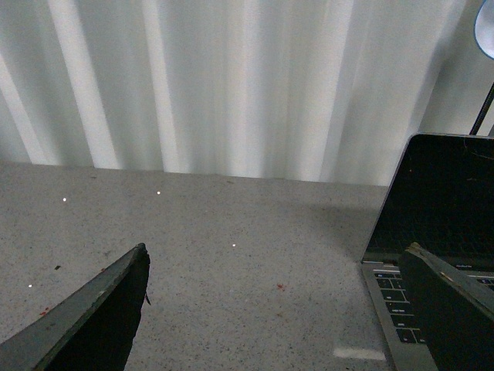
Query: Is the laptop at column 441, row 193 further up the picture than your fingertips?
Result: Yes.
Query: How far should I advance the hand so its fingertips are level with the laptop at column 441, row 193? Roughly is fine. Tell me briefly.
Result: About 240 millimetres.
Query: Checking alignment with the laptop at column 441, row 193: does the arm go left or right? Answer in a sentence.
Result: Pretty sure it's right.
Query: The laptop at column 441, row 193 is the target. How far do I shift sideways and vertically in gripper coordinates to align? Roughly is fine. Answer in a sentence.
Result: Move the gripper 226 millimetres right and 119 millimetres down.
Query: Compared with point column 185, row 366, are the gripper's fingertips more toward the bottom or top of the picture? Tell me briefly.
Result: The gripper's fingertips are nearer the top of the picture than point column 185, row 366.
